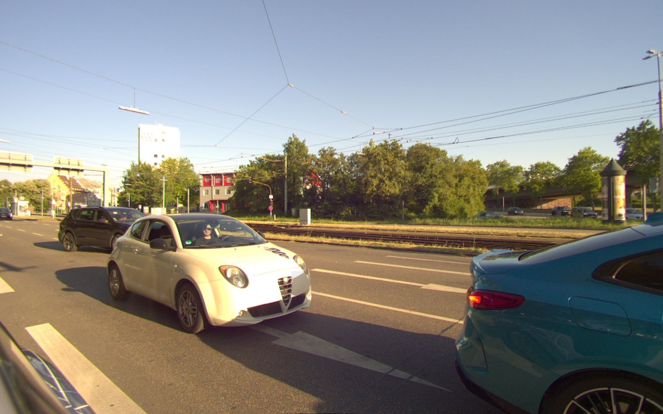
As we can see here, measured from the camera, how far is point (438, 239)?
63.1 feet

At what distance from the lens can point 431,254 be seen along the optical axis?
11692 millimetres

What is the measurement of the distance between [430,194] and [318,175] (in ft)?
60.1

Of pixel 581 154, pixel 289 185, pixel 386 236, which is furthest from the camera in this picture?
pixel 581 154

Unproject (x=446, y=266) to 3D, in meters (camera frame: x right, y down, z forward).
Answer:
(3.14, 1.54, 9.02)

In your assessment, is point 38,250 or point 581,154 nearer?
point 38,250

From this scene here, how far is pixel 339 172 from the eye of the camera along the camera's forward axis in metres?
63.1

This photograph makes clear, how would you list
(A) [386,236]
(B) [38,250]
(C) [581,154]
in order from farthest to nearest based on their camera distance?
(C) [581,154] → (A) [386,236] → (B) [38,250]

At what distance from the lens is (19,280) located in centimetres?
770

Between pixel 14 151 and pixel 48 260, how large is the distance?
3045cm

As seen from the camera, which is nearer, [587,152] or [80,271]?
[80,271]

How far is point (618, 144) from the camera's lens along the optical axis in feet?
196

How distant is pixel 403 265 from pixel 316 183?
1852 inches

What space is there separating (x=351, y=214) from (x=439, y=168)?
13825 mm

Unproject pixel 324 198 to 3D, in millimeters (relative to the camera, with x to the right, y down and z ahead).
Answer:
(-266, -1240, 57214)

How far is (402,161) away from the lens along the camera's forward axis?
4902 centimetres

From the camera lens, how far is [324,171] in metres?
54.0

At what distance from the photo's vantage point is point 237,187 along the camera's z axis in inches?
2768

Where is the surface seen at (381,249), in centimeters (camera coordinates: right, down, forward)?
(212, 165, 1339)

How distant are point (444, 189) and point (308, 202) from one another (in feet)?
81.1

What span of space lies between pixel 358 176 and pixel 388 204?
8916mm

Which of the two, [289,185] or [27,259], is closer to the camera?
[27,259]

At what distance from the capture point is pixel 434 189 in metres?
47.1
